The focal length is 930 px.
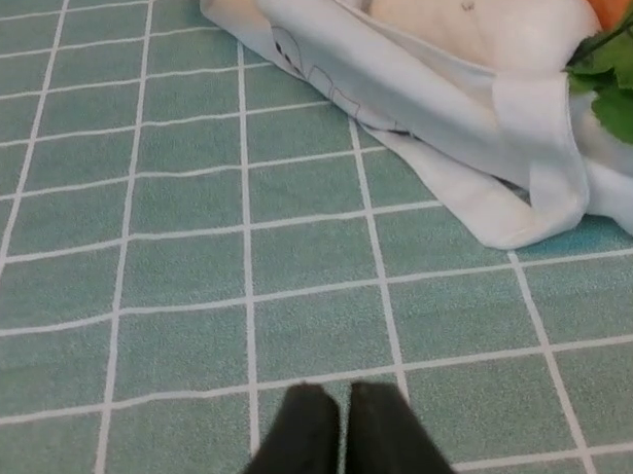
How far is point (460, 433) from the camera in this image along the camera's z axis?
0.923 feet

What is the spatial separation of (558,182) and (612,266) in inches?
1.52

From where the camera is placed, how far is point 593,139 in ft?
0.995

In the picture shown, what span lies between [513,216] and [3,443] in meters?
0.189

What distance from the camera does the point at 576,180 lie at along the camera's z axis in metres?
0.308

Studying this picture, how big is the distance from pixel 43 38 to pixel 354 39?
20.3cm

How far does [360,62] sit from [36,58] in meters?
0.194

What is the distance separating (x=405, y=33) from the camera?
1.099 ft

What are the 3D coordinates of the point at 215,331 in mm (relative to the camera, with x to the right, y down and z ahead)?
(-35, 32, 319)

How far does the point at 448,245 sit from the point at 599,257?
0.175 feet

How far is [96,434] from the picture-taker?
29.2 cm

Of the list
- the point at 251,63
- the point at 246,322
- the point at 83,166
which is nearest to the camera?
the point at 246,322

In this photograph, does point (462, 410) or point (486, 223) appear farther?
point (486, 223)

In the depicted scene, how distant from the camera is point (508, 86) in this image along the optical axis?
306mm

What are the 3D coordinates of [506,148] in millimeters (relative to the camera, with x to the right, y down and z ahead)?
(66, -31, 321)

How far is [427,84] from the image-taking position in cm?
33.2

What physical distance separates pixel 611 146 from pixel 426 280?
7.7 centimetres

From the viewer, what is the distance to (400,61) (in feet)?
1.106

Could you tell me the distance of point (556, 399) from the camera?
287 mm

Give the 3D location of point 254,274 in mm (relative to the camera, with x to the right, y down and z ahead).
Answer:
(-23, 14, 339)

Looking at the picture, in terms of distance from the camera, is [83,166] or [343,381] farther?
[83,166]

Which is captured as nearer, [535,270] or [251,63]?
[535,270]

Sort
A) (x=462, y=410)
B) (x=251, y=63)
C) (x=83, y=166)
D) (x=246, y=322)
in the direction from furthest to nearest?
(x=251, y=63) → (x=83, y=166) → (x=246, y=322) → (x=462, y=410)
